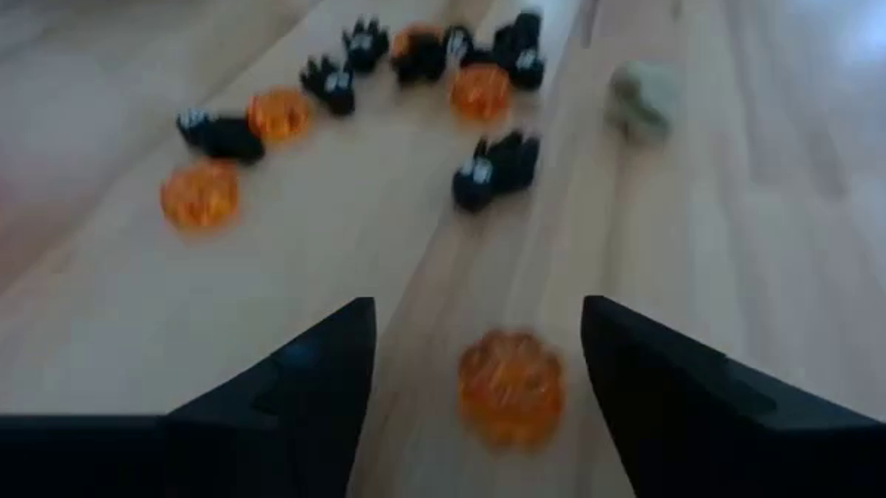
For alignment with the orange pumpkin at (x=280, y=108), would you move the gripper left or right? left
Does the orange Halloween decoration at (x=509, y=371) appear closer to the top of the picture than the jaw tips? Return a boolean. false
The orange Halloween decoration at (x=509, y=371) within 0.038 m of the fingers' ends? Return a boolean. true
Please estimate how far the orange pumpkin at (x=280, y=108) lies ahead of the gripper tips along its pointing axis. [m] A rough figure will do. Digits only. 0.09
